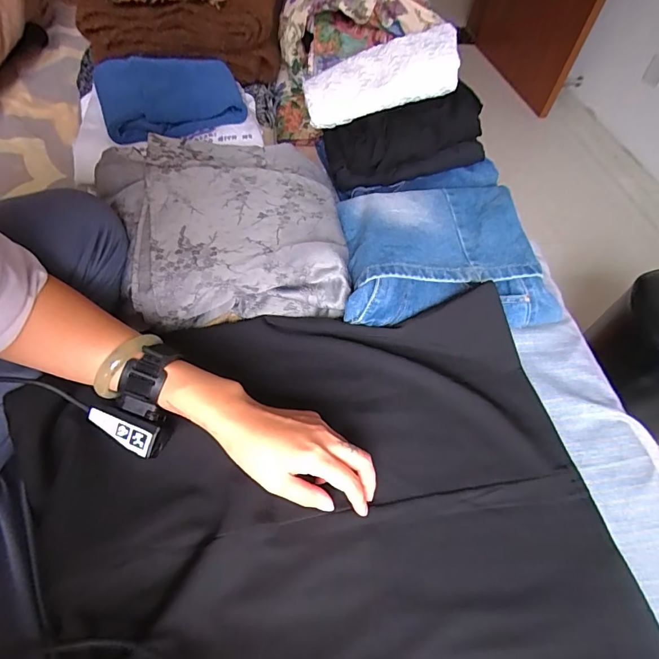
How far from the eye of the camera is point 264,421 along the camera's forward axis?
13.96 inches

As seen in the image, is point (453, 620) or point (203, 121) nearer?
point (453, 620)

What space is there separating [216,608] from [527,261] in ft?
1.593

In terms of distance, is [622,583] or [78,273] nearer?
[622,583]

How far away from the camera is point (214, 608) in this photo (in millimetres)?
326

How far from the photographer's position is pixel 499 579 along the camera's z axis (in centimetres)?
35.4

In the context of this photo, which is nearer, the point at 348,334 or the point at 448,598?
the point at 448,598

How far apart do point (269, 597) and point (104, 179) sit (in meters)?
0.487

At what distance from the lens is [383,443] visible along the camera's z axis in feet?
1.372

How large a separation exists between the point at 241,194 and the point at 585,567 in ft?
1.647

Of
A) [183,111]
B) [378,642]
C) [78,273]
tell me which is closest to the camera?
[378,642]

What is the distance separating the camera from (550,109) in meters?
1.849

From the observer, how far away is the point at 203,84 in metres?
0.590

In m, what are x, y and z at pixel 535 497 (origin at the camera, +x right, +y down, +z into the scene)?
(0.197, 0.161, 0.395)

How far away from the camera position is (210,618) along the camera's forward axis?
32.3 cm

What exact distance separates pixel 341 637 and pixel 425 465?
161 millimetres

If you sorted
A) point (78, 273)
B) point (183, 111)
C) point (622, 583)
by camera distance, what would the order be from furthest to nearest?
point (183, 111) → point (78, 273) → point (622, 583)

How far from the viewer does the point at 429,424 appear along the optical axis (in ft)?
1.396

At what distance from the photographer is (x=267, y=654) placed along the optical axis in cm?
31.3

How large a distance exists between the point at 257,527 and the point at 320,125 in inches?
20.87

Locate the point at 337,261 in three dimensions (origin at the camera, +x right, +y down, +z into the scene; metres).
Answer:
(0.009, -0.076, 0.464)

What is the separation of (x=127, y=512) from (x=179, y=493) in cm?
4.5

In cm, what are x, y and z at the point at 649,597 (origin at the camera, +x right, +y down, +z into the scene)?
(27.5, 23.1, 35.4)
